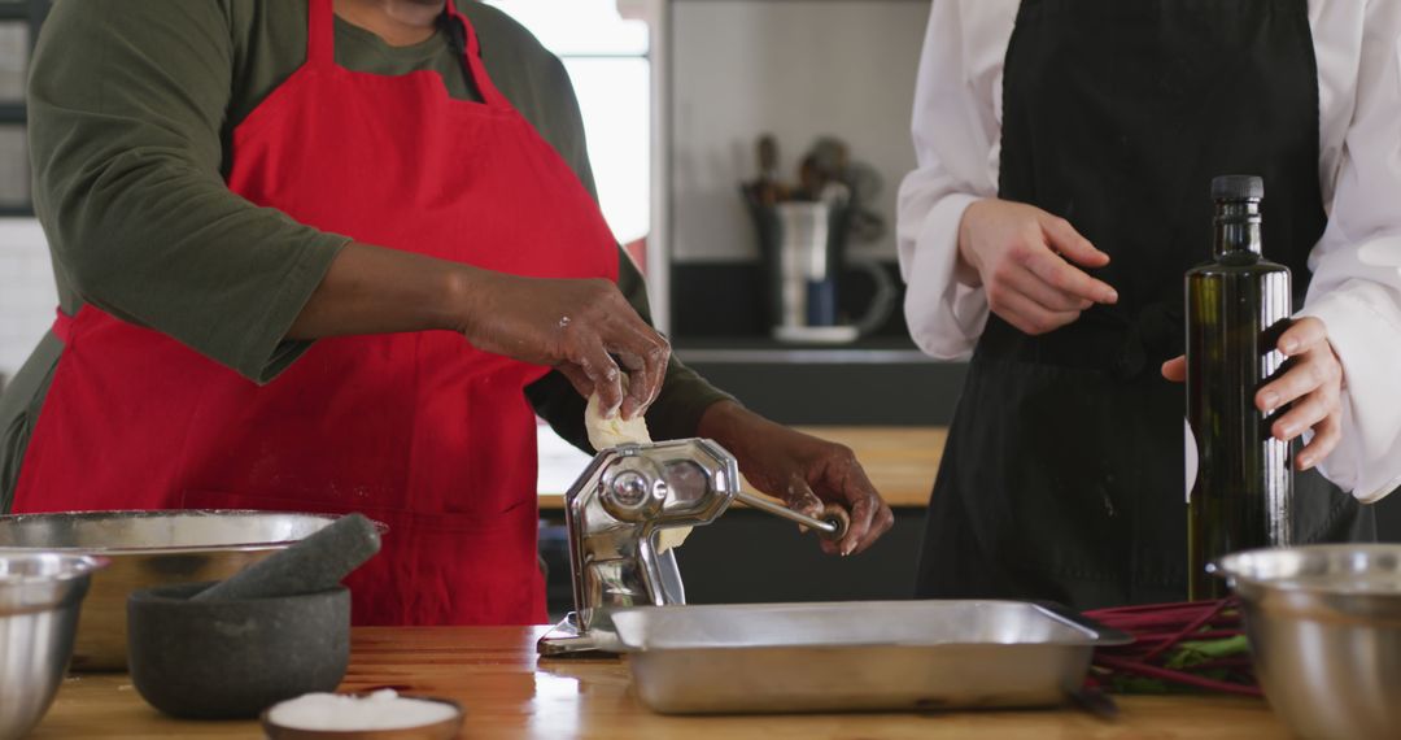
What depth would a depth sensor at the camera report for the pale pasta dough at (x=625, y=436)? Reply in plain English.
The depth of the pale pasta dough at (x=625, y=436) is 1.81 metres.

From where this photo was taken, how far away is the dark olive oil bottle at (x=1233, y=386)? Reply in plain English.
From the viewpoint of this photo, the dark olive oil bottle at (x=1233, y=386) is 1.65 metres away.

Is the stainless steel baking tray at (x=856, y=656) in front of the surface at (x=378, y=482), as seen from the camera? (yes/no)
yes

